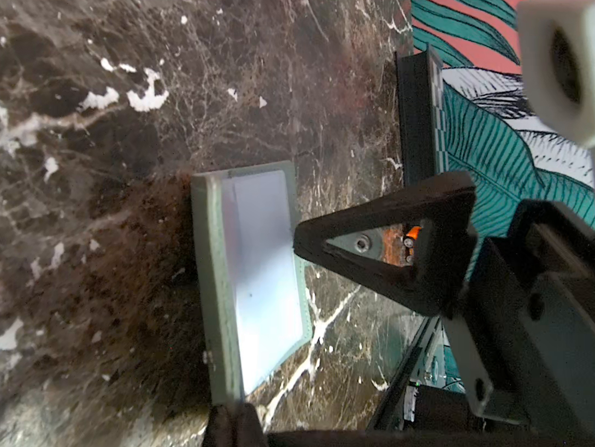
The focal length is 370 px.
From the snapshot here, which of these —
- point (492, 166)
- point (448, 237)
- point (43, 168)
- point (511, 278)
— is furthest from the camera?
point (492, 166)

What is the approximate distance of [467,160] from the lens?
2.217 feet

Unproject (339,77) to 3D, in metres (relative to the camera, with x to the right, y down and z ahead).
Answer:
(0.031, -0.115, 0.318)

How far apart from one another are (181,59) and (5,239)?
98 millimetres

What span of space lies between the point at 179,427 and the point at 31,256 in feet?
0.29

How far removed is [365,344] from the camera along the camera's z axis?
35.6cm

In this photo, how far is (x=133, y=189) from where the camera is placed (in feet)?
0.41

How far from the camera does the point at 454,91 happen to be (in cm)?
67.1

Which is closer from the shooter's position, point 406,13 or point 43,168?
point 43,168

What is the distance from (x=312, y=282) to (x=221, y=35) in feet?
0.52

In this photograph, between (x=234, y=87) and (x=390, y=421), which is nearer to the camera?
(x=234, y=87)

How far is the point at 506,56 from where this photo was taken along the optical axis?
25.01 inches

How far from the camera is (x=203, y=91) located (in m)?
0.16

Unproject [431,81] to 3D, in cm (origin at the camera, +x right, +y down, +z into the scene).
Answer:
(15.8, -16.4, 48.8)

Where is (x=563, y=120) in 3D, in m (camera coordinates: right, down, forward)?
(0.060, -0.023, 0.097)

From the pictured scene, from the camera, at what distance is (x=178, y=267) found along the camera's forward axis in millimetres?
144

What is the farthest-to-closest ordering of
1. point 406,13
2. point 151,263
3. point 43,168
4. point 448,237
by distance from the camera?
point 406,13
point 448,237
point 151,263
point 43,168

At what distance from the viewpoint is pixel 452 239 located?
177 millimetres

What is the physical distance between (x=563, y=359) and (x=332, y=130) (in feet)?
0.72

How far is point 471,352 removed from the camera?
0.16 m

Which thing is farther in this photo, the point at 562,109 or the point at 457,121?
the point at 457,121

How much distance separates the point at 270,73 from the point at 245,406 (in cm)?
17.9

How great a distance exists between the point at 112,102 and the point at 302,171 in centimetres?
15.0
